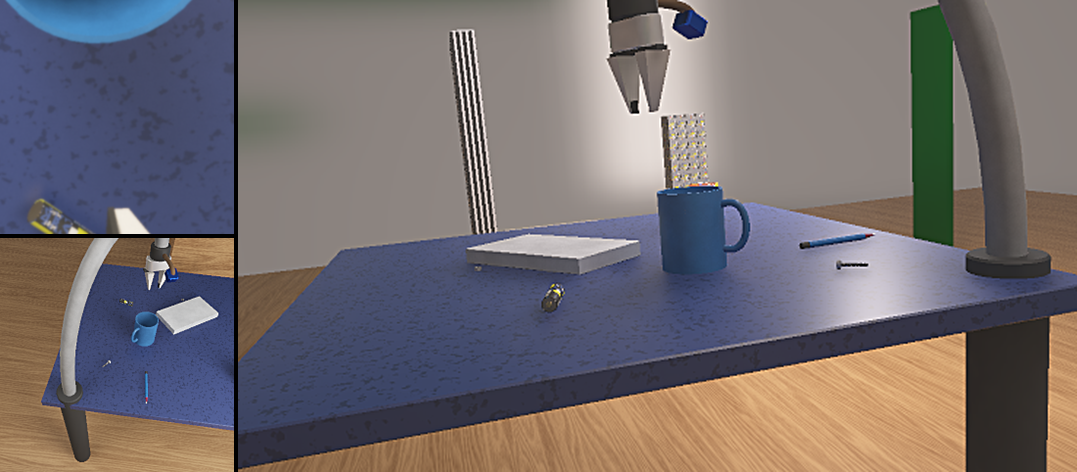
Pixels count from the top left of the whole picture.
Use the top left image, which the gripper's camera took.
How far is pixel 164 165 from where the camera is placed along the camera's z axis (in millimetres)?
396

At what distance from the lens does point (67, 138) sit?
14.75 inches

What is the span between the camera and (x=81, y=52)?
13.60 inches

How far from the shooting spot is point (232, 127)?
1.274ft

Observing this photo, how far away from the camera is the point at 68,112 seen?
365 mm

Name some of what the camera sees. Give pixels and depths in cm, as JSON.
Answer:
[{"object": "battery", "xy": [67, 232], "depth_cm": 39.2}]

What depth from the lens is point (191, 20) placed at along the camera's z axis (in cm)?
34.6
